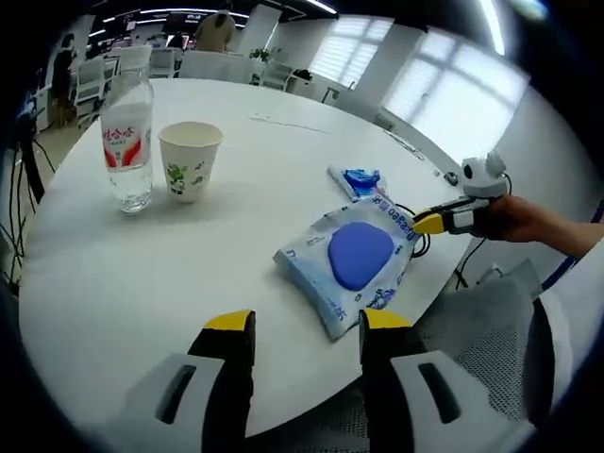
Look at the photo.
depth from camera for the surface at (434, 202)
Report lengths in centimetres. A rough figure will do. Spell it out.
Sixty-five centimetres.
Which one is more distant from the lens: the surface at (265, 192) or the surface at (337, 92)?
The surface at (337, 92).
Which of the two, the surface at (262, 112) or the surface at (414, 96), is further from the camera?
The surface at (414, 96).
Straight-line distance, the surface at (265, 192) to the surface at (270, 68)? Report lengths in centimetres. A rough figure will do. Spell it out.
Three hundred forty-three centimetres.
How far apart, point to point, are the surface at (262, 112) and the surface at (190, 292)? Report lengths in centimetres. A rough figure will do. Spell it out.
Fifty-six centimetres.
